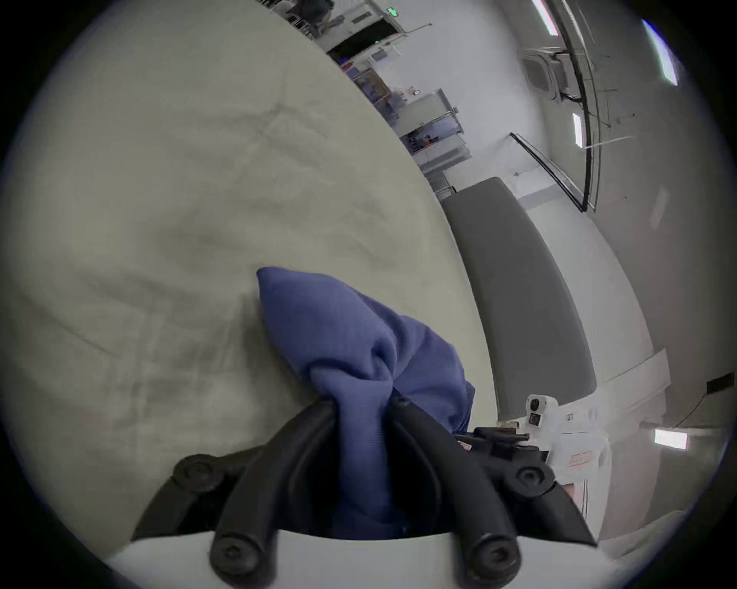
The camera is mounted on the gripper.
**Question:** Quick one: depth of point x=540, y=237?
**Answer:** 93.8 cm

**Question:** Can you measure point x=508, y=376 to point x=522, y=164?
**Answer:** 948.2 cm

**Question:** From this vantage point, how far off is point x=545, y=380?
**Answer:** 70.5 cm

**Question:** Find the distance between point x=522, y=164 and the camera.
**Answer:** 621.4 cm

